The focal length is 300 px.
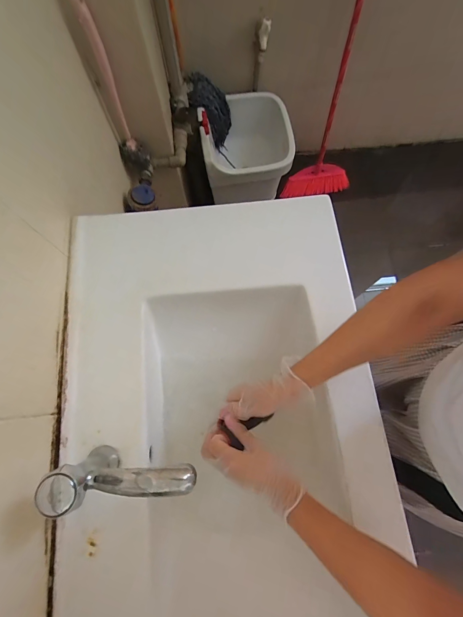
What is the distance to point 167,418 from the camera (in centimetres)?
49.0

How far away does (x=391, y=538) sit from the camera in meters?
0.37

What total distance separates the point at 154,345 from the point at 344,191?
1.29m

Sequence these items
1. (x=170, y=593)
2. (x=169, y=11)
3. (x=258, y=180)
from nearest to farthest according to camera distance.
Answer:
(x=170, y=593)
(x=169, y=11)
(x=258, y=180)

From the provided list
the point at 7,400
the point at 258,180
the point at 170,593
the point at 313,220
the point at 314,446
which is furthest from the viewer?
the point at 258,180

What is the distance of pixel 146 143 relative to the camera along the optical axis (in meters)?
0.85

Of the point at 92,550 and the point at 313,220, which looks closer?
the point at 92,550

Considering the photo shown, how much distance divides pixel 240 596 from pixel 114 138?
93.5 centimetres

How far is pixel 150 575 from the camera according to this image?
0.38 m

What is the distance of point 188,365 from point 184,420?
91 millimetres

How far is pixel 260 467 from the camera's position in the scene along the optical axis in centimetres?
39.4

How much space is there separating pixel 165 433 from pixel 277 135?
1.17 metres

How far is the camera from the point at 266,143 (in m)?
1.23

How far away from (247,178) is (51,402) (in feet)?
3.05

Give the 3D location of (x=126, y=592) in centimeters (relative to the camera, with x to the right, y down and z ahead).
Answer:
(-13.2, 35.7, 37.2)

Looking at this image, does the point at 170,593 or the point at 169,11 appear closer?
the point at 170,593

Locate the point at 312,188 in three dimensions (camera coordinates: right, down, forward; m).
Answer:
(0.379, -0.563, 1.387)

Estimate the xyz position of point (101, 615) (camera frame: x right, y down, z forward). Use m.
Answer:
(-0.159, 0.375, 0.361)

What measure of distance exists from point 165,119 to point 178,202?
27.8 cm

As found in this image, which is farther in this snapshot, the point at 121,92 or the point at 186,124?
the point at 186,124

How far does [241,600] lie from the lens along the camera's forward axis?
37.9 cm

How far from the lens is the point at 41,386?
39.6 centimetres

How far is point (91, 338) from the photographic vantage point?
1.552 feet
